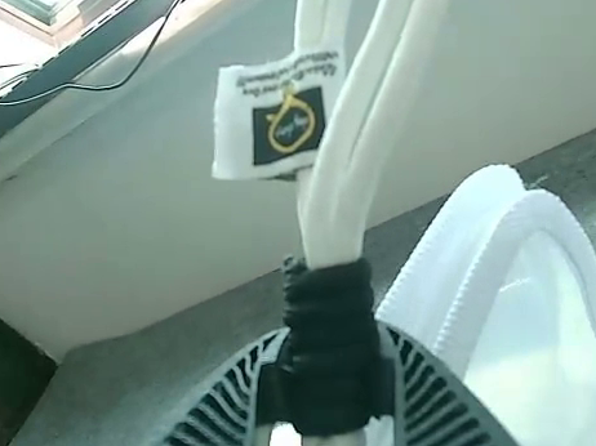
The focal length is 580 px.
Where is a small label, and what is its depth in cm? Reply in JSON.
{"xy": [272, 106], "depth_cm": 12.2}
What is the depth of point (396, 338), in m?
0.122
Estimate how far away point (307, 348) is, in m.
0.114
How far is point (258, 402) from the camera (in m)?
0.106
